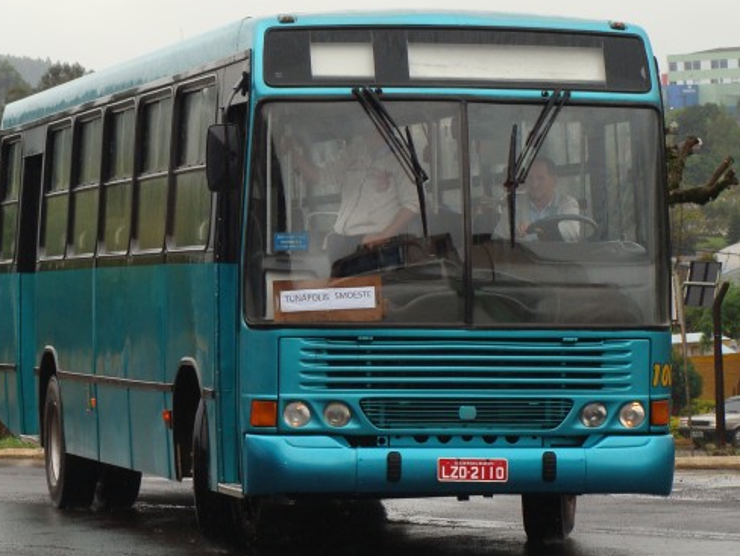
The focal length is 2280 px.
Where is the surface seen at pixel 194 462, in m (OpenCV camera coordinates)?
(-1.07, 1.13, 13.94)

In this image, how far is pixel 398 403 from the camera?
498 inches

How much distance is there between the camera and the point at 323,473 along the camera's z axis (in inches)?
494

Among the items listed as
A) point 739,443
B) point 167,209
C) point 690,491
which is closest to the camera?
point 167,209

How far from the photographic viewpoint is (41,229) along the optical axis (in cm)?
1871

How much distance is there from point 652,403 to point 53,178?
6910 millimetres

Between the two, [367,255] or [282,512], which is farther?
[282,512]

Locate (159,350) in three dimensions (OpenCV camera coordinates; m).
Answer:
(-1.38, 0.48, 15.00)

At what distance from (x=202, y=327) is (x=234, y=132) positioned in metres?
1.46

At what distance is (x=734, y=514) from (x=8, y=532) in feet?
17.6

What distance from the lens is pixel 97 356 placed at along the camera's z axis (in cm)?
1676

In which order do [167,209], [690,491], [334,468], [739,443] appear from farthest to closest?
[739,443] > [690,491] > [167,209] > [334,468]

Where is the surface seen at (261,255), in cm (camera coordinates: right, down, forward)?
(-61, -13, 1278)

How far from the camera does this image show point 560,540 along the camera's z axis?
577 inches

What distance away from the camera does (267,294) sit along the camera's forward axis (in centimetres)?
1276

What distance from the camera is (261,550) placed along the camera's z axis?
1406cm

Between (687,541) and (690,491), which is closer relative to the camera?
(687,541)

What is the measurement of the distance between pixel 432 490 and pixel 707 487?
27.6 feet

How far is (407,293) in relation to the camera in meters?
12.7

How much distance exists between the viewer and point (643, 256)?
13.1 meters

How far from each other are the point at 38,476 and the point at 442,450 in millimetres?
12516

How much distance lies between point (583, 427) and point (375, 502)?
210 inches
